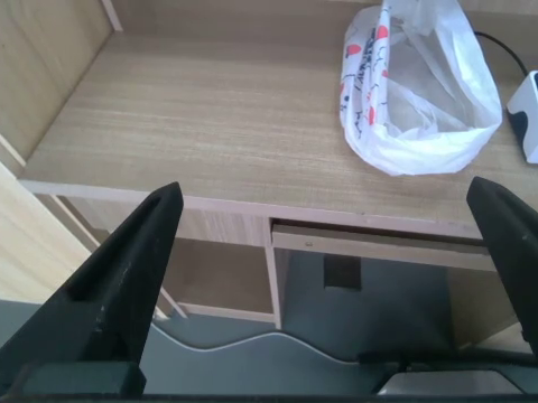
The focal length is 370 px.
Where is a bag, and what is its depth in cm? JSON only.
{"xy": [419, 106], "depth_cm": 53.0}
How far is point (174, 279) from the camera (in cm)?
99.7
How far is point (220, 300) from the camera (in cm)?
97.9
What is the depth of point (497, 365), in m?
1.01
